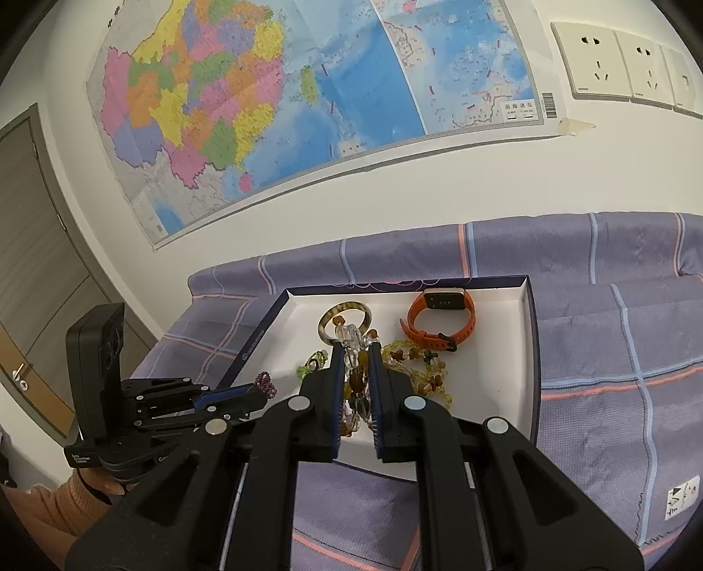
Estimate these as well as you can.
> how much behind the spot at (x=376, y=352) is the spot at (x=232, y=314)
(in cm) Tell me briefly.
Around 31.6 centimeters deeper.
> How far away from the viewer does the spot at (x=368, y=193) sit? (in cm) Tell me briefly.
It's roughly 32.9 centimeters from the lens.
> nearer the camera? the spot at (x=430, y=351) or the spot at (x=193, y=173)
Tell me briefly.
The spot at (x=430, y=351) is the nearer one.
